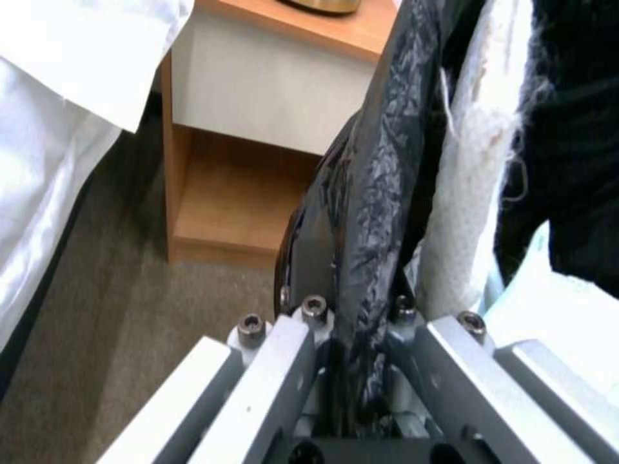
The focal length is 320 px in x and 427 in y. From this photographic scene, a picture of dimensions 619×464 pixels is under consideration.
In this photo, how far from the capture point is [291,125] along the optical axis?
0.51 m

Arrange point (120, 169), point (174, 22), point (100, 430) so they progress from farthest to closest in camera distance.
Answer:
point (120, 169)
point (100, 430)
point (174, 22)

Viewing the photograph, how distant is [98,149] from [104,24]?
0.388 ft

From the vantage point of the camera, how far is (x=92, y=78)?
0.21m

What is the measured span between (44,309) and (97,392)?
15.8 centimetres

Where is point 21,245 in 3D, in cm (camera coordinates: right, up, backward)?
(-19.7, -0.8, -21.5)

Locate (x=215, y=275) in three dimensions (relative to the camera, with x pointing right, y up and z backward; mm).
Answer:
(-199, -73, -685)

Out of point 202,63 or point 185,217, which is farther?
point 185,217

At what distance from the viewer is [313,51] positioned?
17.45 inches

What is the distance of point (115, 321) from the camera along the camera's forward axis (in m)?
0.57

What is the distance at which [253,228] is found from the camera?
69.8 cm

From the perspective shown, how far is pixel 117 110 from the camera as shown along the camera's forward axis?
22.4cm

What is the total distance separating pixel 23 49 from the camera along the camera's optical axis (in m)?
0.18

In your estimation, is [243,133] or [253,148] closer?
[243,133]

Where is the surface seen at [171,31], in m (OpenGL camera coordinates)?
(-0.109, 0.121, -0.252)

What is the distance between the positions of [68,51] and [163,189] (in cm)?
60.1

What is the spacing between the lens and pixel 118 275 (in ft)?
2.03

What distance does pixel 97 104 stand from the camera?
21.5cm

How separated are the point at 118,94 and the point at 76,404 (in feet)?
1.49

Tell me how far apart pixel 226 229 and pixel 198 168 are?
14.8 centimetres

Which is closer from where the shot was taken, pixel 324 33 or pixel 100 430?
pixel 324 33

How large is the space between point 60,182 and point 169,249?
41.1cm

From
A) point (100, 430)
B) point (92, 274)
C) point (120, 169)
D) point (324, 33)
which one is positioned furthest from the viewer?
point (120, 169)
